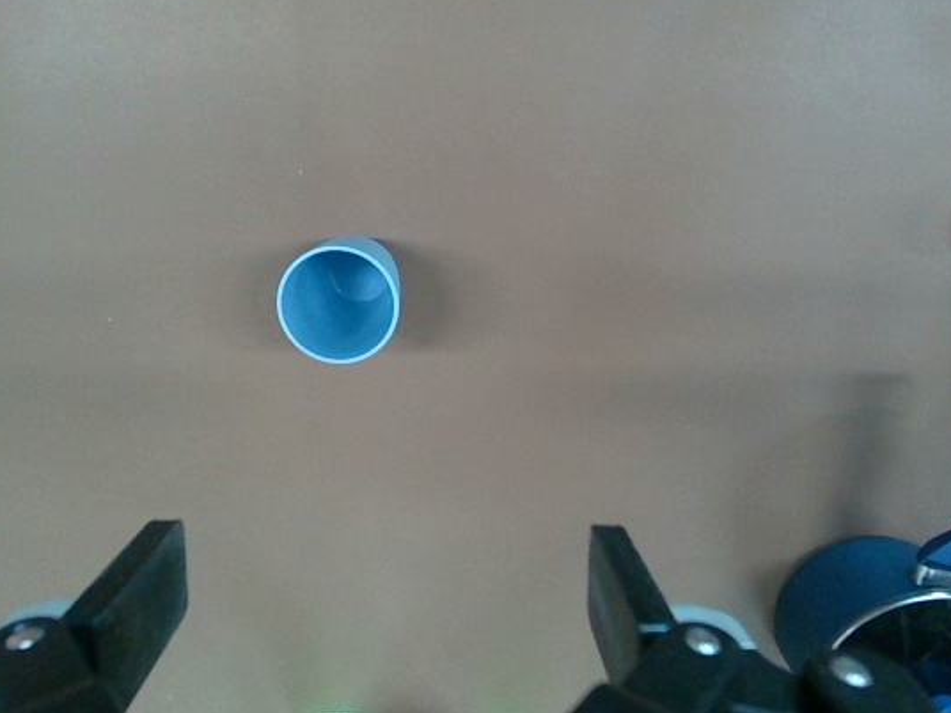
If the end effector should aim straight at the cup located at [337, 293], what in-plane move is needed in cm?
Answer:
left 6.4 centimeters, then up 1.5 centimeters
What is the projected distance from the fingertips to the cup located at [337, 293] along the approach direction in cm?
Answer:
37.7 centimeters
